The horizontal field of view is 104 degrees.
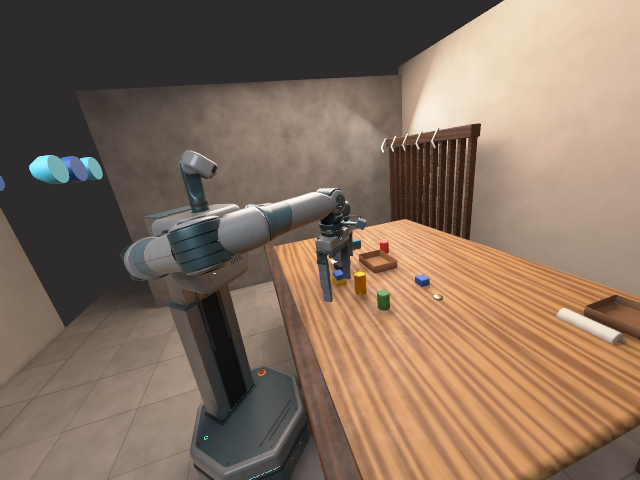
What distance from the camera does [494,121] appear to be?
2.029 m

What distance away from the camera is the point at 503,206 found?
6.892 ft

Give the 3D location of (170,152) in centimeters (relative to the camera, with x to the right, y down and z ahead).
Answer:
(-151.6, -88.8, 252.5)

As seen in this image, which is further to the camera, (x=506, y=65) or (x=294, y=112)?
(x=294, y=112)

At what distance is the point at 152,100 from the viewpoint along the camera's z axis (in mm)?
2368

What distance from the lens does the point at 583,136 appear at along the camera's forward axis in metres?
1.527

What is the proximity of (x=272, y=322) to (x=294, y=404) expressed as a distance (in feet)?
3.790

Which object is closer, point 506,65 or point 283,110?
point 506,65

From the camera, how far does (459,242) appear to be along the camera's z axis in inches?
69.77

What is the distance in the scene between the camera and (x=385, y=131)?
3.111m

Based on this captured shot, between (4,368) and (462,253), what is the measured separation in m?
3.709

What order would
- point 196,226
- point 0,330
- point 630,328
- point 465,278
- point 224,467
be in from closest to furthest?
point 196,226, point 630,328, point 224,467, point 465,278, point 0,330

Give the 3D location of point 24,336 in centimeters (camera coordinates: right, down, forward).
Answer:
(-272.1, 88.9, 229.2)

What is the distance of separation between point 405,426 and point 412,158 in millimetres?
2598

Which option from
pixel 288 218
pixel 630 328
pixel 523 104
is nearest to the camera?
pixel 288 218

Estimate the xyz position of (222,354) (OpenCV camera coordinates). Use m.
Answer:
(-0.476, 0.559, 1.216)

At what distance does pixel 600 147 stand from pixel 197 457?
269.8 cm

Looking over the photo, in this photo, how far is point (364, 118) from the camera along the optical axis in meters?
2.991

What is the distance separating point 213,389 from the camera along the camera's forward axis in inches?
46.51

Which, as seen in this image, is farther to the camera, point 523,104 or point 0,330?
point 0,330

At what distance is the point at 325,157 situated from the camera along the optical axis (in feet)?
9.800

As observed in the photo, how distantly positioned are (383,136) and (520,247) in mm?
1934

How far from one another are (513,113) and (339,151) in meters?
1.674
